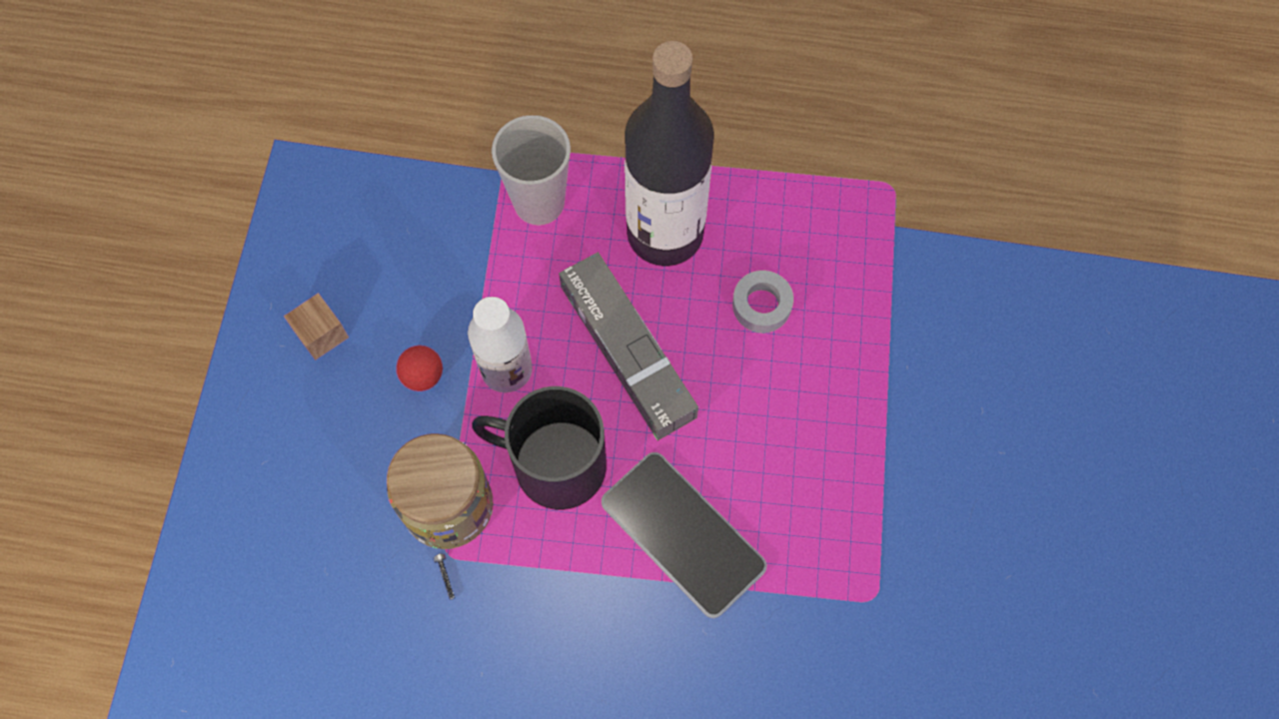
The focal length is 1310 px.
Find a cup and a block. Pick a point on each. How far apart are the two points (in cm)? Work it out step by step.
Cup: pixel (531, 161), depth ≈ 127.0 cm
Block: pixel (316, 327), depth ≈ 121.2 cm
Offset across the image ≈ 25.2 cm
Depth offset = 127.0 - 121.2 = 5.8 cm
Distance = sqrt(offset across the image^2 + depth offset^2) = sqrt(25.2^2 + 5.8^2) = 25.9 cm
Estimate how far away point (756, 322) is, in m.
1.232
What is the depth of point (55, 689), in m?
1.788
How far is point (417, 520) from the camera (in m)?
1.090
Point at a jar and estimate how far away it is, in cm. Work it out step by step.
Location: (440, 490)
Opposite edges: (396, 513), (483, 469)
Size in pixels = sqrt((483 - 396)^2 + (513 - 469)^2) = 97 px
Actual size ≈ 7.9 cm
Depth = focal length * actual size / size in pixels = 1310 * 7.9 / 97 = 106.7 cm
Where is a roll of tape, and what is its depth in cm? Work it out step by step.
Location: (767, 285)
Opposite edges: (762, 271), (762, 332)
Size in pixels = 332 - 271 = 61 px
Actual size ≈ 6.0 cm
Depth = focal length * actual size / size in pixels = 1310 * 6.0 / 61 = 128.9 cm
